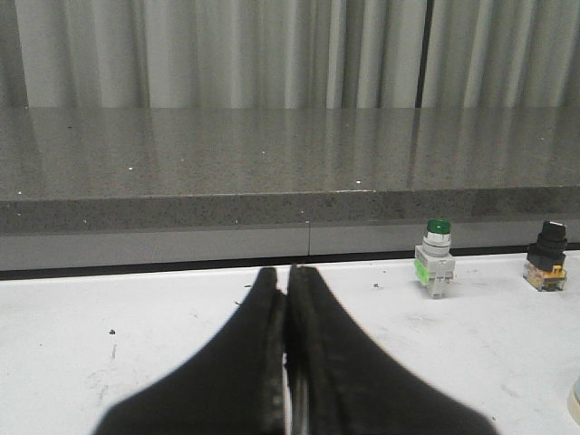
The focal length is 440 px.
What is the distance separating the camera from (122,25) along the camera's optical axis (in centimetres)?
102.5

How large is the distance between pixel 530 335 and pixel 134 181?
46.2 cm

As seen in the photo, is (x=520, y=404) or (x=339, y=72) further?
(x=339, y=72)

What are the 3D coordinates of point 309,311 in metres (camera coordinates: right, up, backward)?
(0.004, -0.024, -0.094)

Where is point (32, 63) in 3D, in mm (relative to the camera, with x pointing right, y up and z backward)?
(-579, 299, -1004)

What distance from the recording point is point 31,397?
346mm

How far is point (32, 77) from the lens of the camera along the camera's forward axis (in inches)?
39.91

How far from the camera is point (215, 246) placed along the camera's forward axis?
53.8cm

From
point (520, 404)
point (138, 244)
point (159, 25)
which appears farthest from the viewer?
point (159, 25)

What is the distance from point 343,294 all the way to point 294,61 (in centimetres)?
73.3

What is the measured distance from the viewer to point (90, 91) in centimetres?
106.4

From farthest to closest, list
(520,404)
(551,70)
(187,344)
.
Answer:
(551,70) > (187,344) > (520,404)

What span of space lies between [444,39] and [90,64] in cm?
85.6

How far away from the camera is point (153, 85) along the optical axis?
3.519 feet

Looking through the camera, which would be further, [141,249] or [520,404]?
[141,249]

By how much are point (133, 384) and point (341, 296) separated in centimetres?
22.4

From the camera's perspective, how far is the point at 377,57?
3.670 ft

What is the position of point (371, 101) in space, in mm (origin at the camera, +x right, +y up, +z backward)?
(208, 246, -1151)

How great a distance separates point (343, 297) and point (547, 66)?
1060 mm

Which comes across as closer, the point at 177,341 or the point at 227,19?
the point at 177,341

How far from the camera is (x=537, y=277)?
1.650ft

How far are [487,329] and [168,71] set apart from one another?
88.5 centimetres

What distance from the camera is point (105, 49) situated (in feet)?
3.344
